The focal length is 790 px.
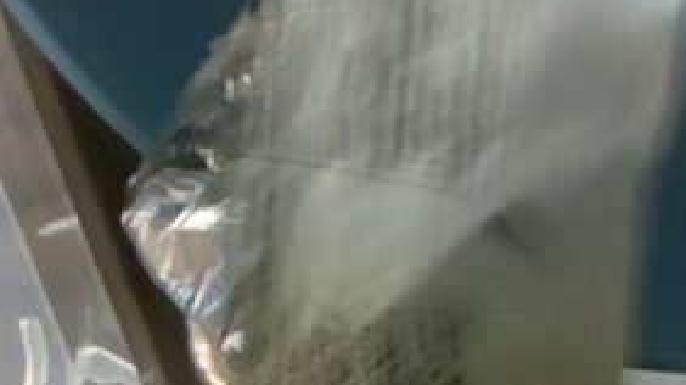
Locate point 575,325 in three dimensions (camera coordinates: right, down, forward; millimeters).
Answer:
(21, 12, 69)

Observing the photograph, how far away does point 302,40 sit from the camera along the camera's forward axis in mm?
74

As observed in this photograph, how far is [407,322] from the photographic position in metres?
0.069

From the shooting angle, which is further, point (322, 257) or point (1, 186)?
point (1, 186)

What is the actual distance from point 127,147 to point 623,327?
105 mm

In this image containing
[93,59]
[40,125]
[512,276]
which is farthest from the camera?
[40,125]

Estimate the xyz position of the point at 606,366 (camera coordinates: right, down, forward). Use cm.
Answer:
(2.4, 1.6, 6.9)

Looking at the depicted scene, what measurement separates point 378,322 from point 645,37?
0.035m

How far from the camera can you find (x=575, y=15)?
6.9 cm

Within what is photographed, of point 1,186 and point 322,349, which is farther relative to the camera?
point 1,186

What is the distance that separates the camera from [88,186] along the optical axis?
0.153 metres

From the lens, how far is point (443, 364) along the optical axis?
0.069 m

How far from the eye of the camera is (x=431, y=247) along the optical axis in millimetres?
69

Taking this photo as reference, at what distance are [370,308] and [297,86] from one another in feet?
0.070

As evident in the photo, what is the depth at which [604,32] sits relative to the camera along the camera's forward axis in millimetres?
68

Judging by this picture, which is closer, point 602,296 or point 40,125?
point 602,296

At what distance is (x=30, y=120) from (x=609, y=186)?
0.120 metres

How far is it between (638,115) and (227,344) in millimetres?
43

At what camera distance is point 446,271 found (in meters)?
0.069

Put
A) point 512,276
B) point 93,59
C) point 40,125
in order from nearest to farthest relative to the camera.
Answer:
point 512,276, point 93,59, point 40,125

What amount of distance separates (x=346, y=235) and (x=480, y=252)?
0.012m

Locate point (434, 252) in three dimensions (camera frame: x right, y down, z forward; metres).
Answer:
(0.008, 0.005, 0.069)

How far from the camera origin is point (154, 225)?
82 mm
